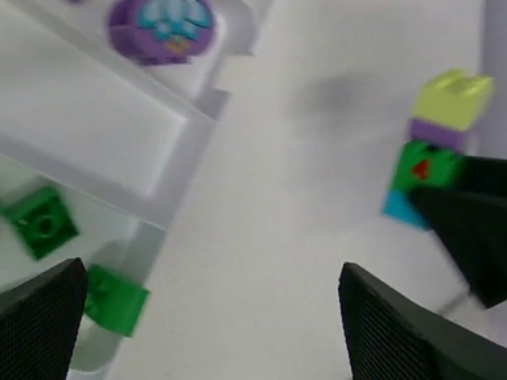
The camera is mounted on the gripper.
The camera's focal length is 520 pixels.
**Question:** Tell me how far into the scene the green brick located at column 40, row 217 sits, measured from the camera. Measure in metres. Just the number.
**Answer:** 0.298

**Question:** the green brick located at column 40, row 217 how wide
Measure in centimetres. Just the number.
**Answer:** 3.1

